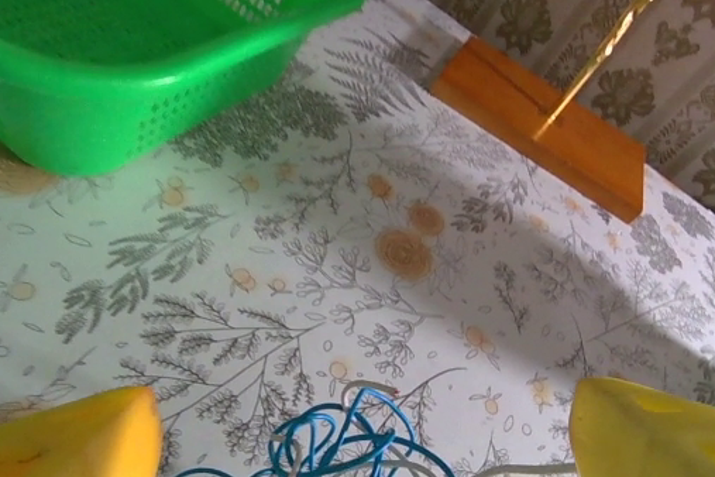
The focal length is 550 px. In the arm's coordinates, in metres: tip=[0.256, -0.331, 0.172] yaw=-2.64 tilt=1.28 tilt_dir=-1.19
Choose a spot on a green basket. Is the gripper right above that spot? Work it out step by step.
Green basket: at (98, 10)
Spot straight below the gripper: below the image
Offset right in the image ~ -0.138 m
Offset up in the image ~ 0.315 m
Image right, in the arm's axes = (cos(yaw), sin(yaw)) = (cos(-2.64), sin(-2.64)) = (-0.877, -0.481)
Image up, in the arm's axes = (-sin(yaw), cos(yaw)) = (0.481, -0.877)
Move = offset right * image right + offset up * image up = -0.138 * (-0.877, -0.481) + 0.315 * (0.481, -0.877) = (0.273, -0.210) m
Goal = tip + move = (0.256, -0.331) + (0.273, -0.210) = (0.529, -0.541) m
Length of the move = sqrt(0.273**2 + (-0.210)**2) = 0.344 m
Lined up (within 0.02 m)? 0.344 >= 0.02, so no
